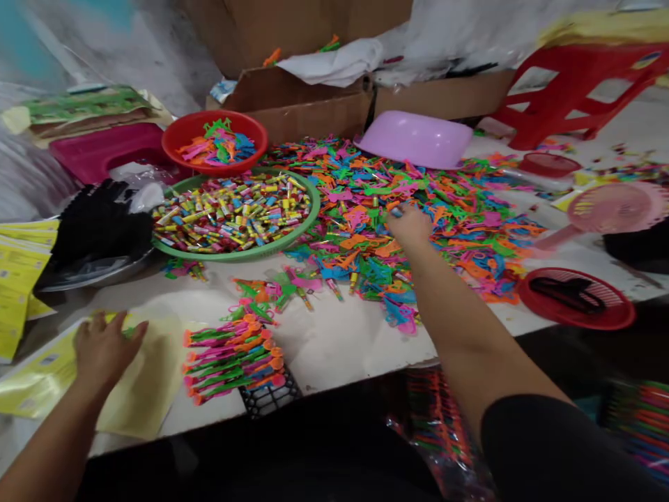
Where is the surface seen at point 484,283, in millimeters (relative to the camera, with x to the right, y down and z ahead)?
(278, 83, 481)

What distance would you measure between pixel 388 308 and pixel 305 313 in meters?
0.155

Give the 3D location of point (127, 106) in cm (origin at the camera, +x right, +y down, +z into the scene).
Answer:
(-43.3, -40.3, 39.2)

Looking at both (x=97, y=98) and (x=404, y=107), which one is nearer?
(x=97, y=98)

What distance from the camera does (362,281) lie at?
1.530 ft

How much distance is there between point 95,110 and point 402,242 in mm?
691

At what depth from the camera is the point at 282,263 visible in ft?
1.616

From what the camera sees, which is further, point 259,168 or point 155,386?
point 259,168

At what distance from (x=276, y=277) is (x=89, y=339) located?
31.7 cm

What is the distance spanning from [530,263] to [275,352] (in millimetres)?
562

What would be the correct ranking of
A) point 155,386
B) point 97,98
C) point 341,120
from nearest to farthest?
point 155,386 → point 97,98 → point 341,120

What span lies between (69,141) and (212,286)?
51.0 centimetres

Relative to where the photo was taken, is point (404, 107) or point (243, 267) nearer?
point (243, 267)

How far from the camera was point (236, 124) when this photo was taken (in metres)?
0.488

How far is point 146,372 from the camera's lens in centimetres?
32.2

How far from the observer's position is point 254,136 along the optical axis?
49.4 centimetres

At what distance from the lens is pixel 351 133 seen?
0.778 metres

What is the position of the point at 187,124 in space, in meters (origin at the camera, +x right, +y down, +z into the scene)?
(-0.325, -0.370, 0.438)

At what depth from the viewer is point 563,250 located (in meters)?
0.556

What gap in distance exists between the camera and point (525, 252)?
55.0cm

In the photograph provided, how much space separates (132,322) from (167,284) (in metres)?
0.110

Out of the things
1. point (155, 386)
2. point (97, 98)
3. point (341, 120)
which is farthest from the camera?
point (341, 120)

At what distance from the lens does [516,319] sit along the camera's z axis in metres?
0.460
